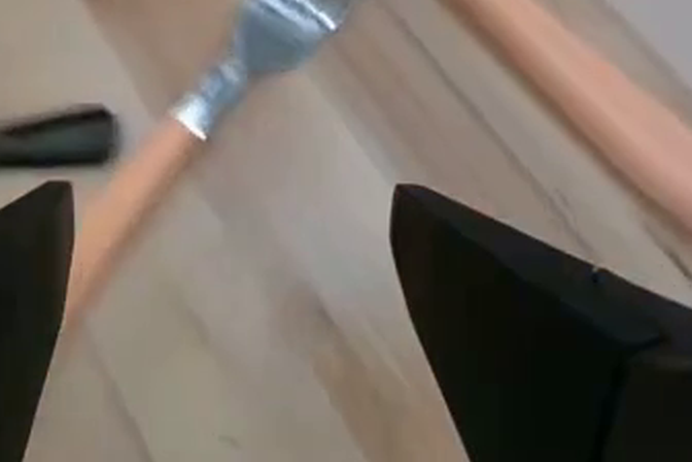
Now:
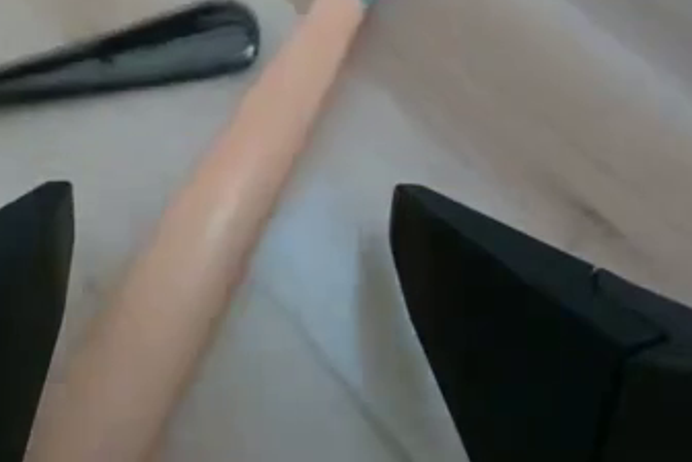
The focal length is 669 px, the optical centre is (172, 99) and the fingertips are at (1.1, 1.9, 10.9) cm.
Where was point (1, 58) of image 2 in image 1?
out of view
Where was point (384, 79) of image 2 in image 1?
[206, 189]
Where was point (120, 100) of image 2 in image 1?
[13, 175]
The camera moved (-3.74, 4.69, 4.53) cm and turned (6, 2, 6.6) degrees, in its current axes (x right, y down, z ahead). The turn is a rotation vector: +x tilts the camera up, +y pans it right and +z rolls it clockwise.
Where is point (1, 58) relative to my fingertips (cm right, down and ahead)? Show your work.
In image 1: out of view, so can't triangulate
Estimated depth ≈ 14.6 cm
Right of the camera = (x - centre x) · depth / focal length = (1 - 172) · 14.6 / 669 = -3.7 cm
Down from the camera = (y - centre y) · depth / focal length = (58 - 99) · 14.6 / 669 = -0.9 cm
Offset = (right, down, depth) - fingertips = (-3.7, -0.9, 14.6) - (1.1, 1.9, 10.9) = (-4.8, -2.8, 3.7) cm
Is that point where the fingertips would close? no
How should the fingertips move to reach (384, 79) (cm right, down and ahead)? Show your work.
In image 1: (206, 189)
Lens distortion: small
With the camera's turn undone = (206, 189) rotated by (-6, -2, -6.6) degrees = (197, 258)
Disparity in x = 197 - 384 = -187 px
Pixels from centre = 197 - 172 = 25 px
Depth = (focal length · move right - pixels from centre · move ahead) / disparity = (669 · (-3.74) - 25 · 4.53) / (-187) = (-2502.06 - 113.25) / (-187) = -2615.31 / (-187) = 14.0 cm
Right of the camera = (x - centre x) · depth / focal length = (384 - 172) · 14.0 / 669 = 4.4 cm
Down from the camera = (y - centre y) · depth / focal length = (79 - 99) · 14.0 / 669 = -0.4 cm
Offset = (right, down, depth) - fingertips = (4.4, -0.4, 14.0) - (1.1, 1.9, 10.9) = (3.3, -2.3, 3.1) cm
Is that point where the fingertips would close? no
